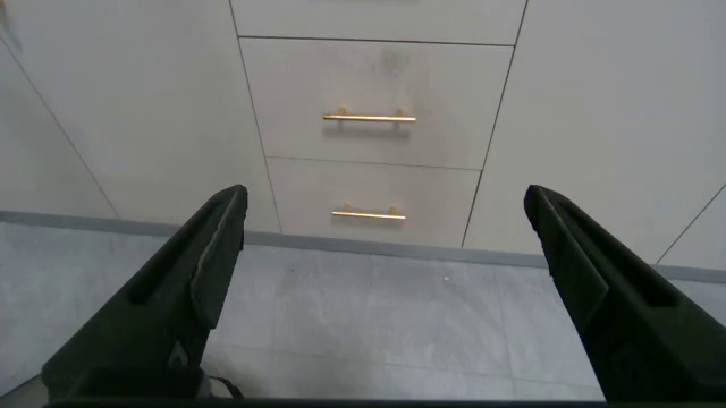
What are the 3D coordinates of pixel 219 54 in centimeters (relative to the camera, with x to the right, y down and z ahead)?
(-22.9, -23.8, 60.3)

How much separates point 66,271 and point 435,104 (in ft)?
3.251

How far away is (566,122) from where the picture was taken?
25.29 inches

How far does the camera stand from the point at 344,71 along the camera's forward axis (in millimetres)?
605

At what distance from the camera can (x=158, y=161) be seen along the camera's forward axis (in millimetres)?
802

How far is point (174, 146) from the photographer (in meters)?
0.764

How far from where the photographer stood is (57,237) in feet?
3.334

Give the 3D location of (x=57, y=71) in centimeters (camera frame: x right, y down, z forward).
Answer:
(-54.2, -23.1, 66.2)

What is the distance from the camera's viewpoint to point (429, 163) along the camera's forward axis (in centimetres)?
73.1

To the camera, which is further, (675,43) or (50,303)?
(50,303)

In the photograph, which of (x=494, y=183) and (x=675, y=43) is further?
(x=494, y=183)

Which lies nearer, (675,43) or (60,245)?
(675,43)

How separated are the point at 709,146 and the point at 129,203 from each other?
1231mm

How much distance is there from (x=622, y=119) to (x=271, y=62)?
598 mm

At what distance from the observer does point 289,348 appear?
79.5 cm

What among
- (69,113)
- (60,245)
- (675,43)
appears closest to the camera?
(675,43)

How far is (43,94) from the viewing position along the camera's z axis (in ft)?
2.309

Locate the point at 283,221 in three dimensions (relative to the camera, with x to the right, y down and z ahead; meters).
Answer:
(-0.190, 0.049, 0.911)

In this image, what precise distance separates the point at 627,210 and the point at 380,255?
55.1 cm

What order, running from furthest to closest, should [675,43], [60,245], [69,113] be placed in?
1. [60,245]
2. [69,113]
3. [675,43]

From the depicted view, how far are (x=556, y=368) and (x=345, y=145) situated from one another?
0.618 metres

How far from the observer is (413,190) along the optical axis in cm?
78.8

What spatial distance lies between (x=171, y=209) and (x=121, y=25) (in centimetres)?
46.0
